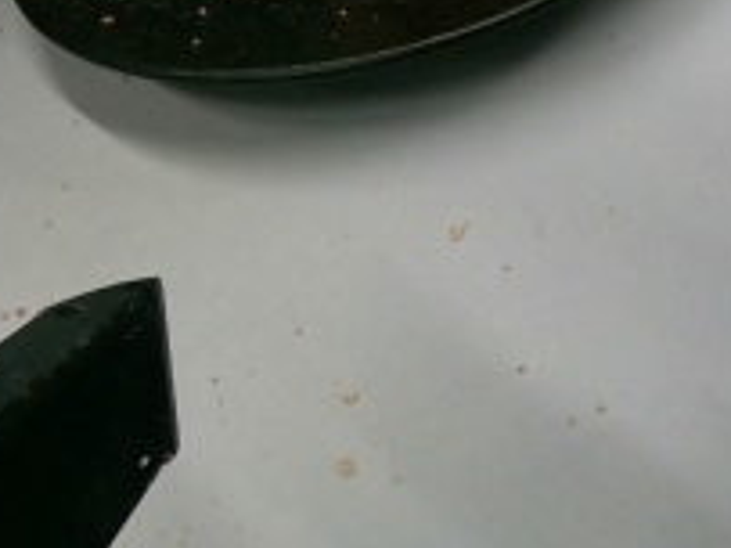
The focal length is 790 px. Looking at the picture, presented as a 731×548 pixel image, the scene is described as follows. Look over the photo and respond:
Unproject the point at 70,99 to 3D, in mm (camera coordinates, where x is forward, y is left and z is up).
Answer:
(220, 78, 47)

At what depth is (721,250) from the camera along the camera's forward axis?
0.14 meters

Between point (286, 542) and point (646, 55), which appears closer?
point (286, 542)

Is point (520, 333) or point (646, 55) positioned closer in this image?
point (520, 333)

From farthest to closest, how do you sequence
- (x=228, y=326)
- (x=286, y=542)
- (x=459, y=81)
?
1. (x=459, y=81)
2. (x=228, y=326)
3. (x=286, y=542)

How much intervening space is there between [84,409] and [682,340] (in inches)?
3.87

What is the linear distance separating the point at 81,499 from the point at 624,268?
10.3 centimetres

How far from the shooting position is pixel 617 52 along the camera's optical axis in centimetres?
17.6

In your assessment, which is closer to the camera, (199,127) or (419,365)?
(419,365)

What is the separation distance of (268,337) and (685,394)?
0.08 m

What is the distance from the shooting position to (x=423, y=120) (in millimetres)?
181

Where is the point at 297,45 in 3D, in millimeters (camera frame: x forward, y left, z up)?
(175, 15, 51)

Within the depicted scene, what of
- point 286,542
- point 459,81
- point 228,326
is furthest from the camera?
point 459,81

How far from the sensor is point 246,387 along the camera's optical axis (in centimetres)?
15.3

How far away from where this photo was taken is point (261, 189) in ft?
0.60

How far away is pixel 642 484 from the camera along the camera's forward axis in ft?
0.40

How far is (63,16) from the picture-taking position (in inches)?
8.03

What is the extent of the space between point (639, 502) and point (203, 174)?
12.2 cm

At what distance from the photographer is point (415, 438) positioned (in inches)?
5.41

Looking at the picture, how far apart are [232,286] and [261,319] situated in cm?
1.1

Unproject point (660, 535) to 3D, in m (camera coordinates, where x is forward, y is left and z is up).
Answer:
(0.116, -0.045, -0.040)

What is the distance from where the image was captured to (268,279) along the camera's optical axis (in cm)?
16.7

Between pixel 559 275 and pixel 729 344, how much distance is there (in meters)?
0.03
